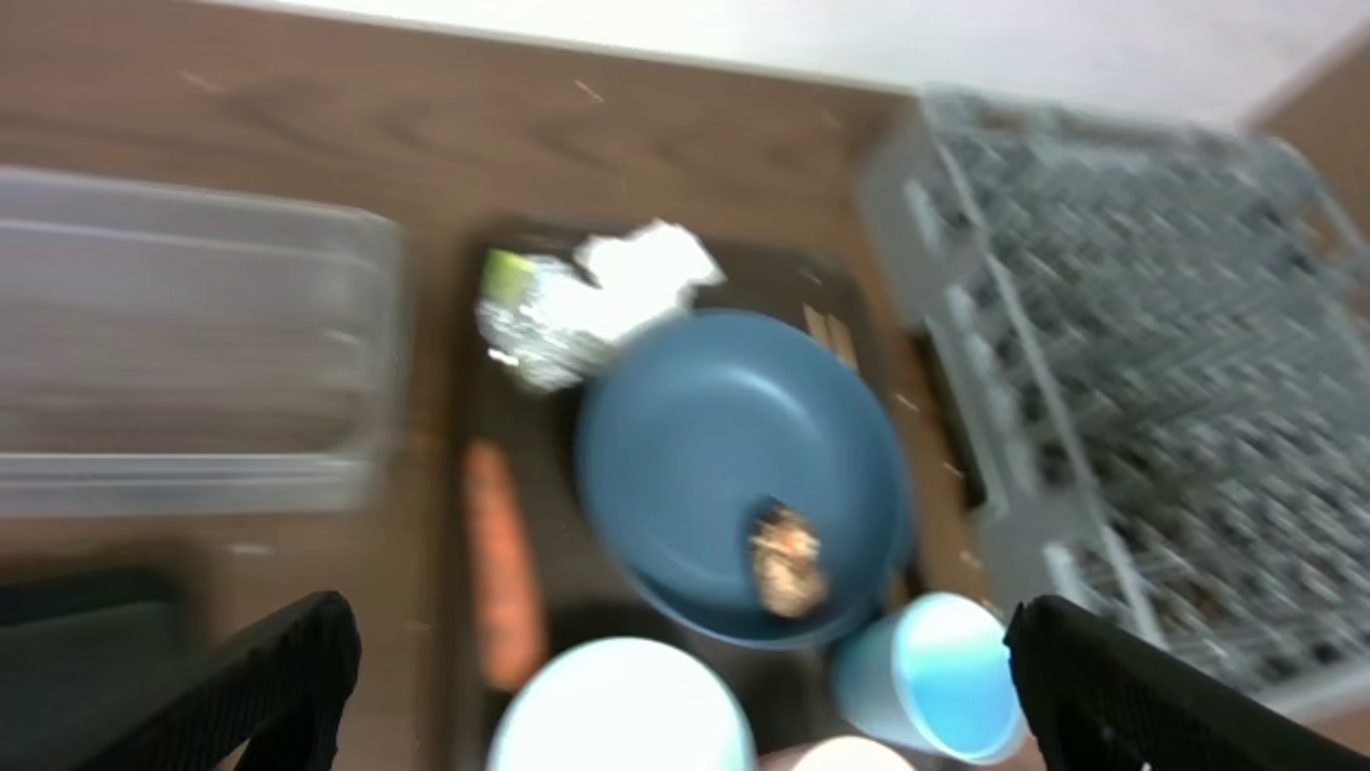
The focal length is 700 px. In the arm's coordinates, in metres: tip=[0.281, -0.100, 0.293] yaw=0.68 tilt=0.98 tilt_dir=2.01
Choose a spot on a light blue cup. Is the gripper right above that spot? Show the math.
Light blue cup: at (949, 692)
Where the gripper would land: (480, 714)
Offset right in the image ≈ 0.246 m
Offset up in the image ≈ 0.015 m
Image right, in the arm's axes = (cos(yaw), sin(yaw)) = (cos(0.68), sin(0.68)) = (0.778, 0.629)
Image up, in the arm's axes = (-sin(yaw), cos(yaw)) = (-0.629, 0.778)
Move = offset right · image right + offset up · image up = 0.246 · (0.778, 0.629) + 0.015 · (-0.629, 0.778) = (0.182, 0.166) m
Goal = tip + move = (0.281, -0.100) + (0.182, 0.166) = (0.463, 0.066) m
Distance to move = √(0.182² + 0.166²) = 0.246 m
Lined up (within 0.02 m)? 0.246 ≥ 0.02, so no
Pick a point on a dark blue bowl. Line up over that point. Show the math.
Dark blue bowl: at (735, 425)
Where the gripper would land: (480, 714)
Offset right in the image ≈ 0.139 m
Offset up in the image ≈ 0.180 m
Image right, in the arm's axes = (cos(yaw), sin(yaw)) = (cos(0.68), sin(0.68)) = (0.778, 0.629)
Image up, in the arm's axes = (-sin(yaw), cos(yaw)) = (-0.629, 0.778)
Move = offset right · image right + offset up · image up = 0.139 · (0.778, 0.629) + 0.180 · (-0.629, 0.778) = (-0.005, 0.227) m
Goal = tip + move = (0.281, -0.100) + (-0.005, 0.227) = (0.276, 0.127) m
Distance to move = √((-0.005)² + 0.227²) = 0.227 m
Lined up before the move (within 0.02 m)? 0.227 ≥ 0.02, so no
